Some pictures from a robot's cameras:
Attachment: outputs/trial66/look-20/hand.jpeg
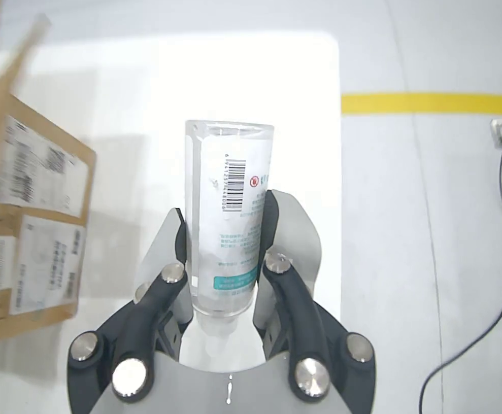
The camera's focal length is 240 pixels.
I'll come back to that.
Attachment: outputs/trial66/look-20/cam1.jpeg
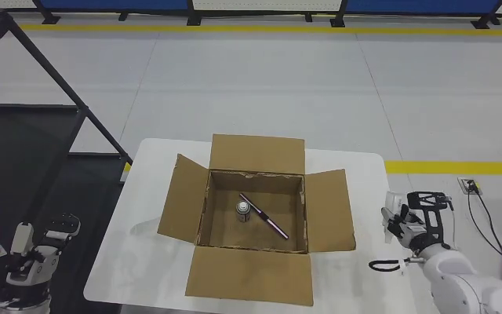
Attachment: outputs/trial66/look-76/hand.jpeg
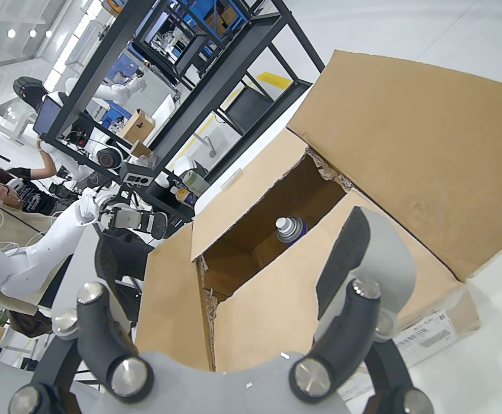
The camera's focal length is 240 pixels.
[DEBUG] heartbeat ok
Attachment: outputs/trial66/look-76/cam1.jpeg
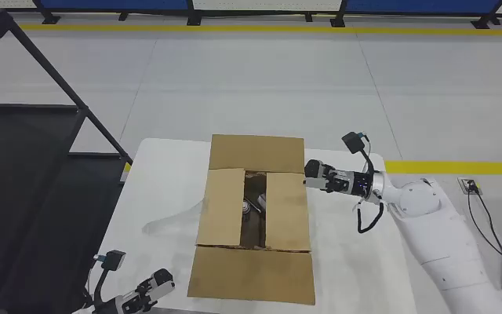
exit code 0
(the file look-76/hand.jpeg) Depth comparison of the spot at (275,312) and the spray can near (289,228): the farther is the spray can near (289,228).
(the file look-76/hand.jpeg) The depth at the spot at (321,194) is 18.5 inches.
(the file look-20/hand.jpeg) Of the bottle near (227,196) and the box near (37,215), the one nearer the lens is the bottle.
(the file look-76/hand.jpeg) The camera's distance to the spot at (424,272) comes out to 6.8 inches.
